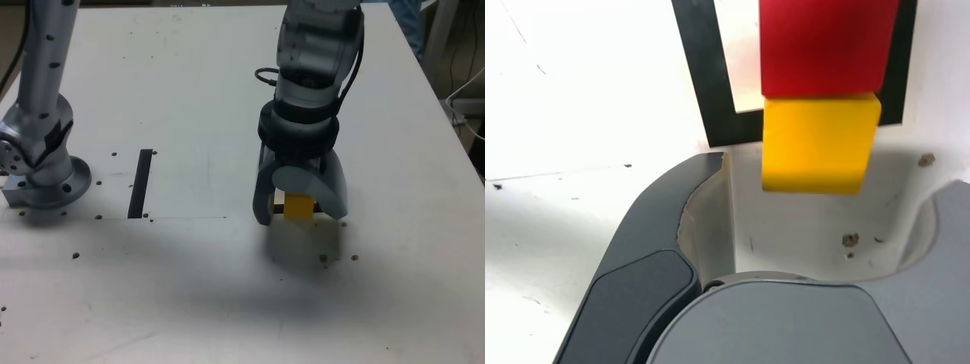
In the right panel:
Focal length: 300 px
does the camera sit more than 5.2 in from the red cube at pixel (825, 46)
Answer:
No.
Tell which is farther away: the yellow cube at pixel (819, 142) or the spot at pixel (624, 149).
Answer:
The spot at pixel (624, 149).
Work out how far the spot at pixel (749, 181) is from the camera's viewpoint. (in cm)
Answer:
17.2 cm.
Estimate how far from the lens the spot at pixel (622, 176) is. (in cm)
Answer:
18.2 cm.
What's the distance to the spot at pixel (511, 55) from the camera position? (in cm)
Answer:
14.8 cm.
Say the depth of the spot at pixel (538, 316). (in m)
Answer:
0.301 m.
